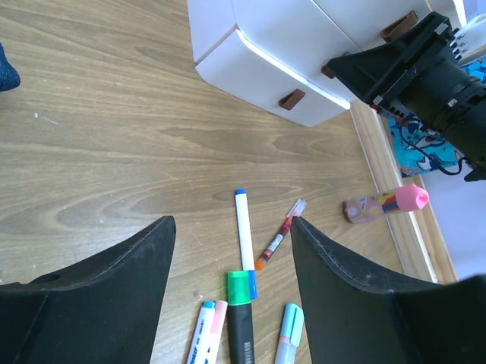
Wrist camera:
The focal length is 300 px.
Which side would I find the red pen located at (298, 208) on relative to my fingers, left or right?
right
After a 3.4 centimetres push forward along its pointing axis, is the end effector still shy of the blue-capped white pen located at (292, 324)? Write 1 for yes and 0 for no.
0
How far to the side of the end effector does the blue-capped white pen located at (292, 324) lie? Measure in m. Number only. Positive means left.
-0.061
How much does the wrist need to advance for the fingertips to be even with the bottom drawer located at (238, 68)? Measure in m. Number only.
0.258
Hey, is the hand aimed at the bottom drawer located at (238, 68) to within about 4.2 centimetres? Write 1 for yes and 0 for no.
0
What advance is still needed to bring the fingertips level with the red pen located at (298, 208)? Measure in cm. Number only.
16.7
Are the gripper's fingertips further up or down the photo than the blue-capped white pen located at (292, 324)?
up
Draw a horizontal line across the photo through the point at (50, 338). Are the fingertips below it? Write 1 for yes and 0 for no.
0
